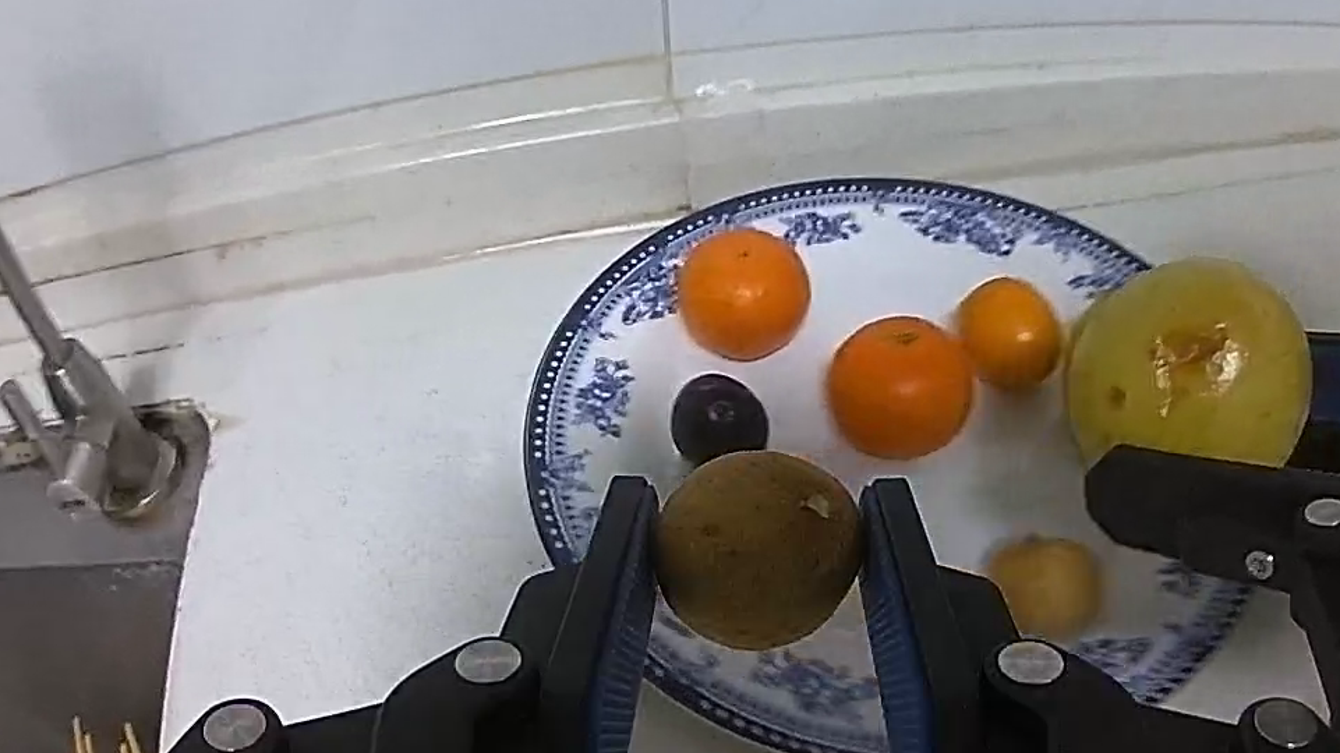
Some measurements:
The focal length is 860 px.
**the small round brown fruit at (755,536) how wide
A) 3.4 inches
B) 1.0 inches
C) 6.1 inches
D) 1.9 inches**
B)

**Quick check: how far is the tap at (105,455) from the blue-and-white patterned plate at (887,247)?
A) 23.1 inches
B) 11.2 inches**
B)

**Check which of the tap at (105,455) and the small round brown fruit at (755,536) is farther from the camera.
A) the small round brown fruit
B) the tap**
B)

